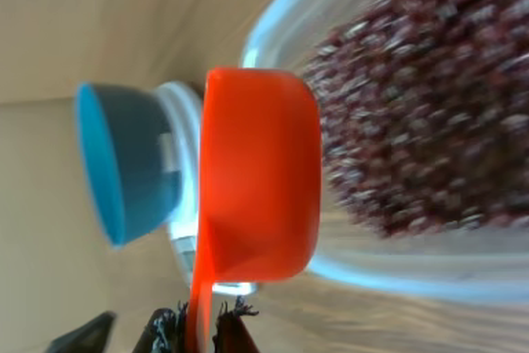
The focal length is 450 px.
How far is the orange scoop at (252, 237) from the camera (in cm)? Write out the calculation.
Actual size ~ 2.5 cm
Opposite edges: (199, 233), (314, 242)
Size in pixels = sqrt((314 - 199)**2 + (242 - 233)**2) = 115 px
Distance = focal length * actual size / size in pixels = 450 * 2.5 / 115 = 9.8 cm
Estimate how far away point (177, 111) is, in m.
0.41
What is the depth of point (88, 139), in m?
0.51
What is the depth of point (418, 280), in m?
0.14
